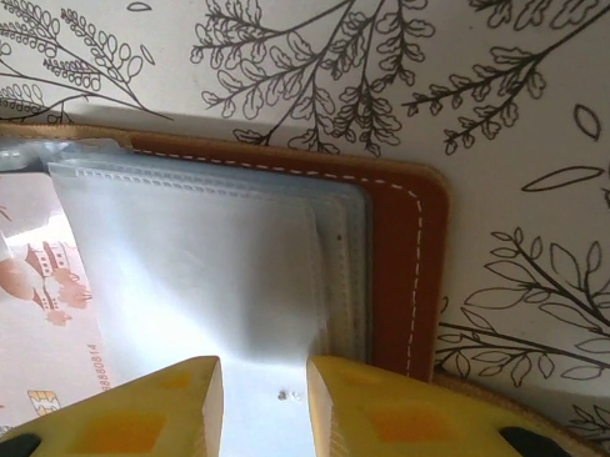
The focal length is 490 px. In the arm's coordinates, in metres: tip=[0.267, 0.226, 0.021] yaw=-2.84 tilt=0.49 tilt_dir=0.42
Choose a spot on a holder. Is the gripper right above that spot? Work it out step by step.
Holder: pixel (403, 254)
Going straight down, the gripper lands at: (274, 367)
Gap right in the image ≈ 0.020 m
Gap up in the image ≈ 0.030 m
Image right, in the arm's axes = (cos(yaw), sin(yaw)) = (cos(-2.84), sin(-2.84)) = (-0.955, -0.297)
Image up, in the arm's axes = (-sin(yaw), cos(yaw)) = (0.297, -0.955)
Move = gap right · image right + gap up · image up = 0.020 · (-0.955, -0.297) + 0.030 · (0.297, -0.955) = (-0.010, -0.035) m
Target = tip + move = (0.267, 0.226) + (-0.010, -0.035) = (0.257, 0.191) m
Length of the move = √((-0.010)² + (-0.035)²) = 0.036 m
Lined up (within 0.02 m)? 0.036 ≥ 0.02, so no
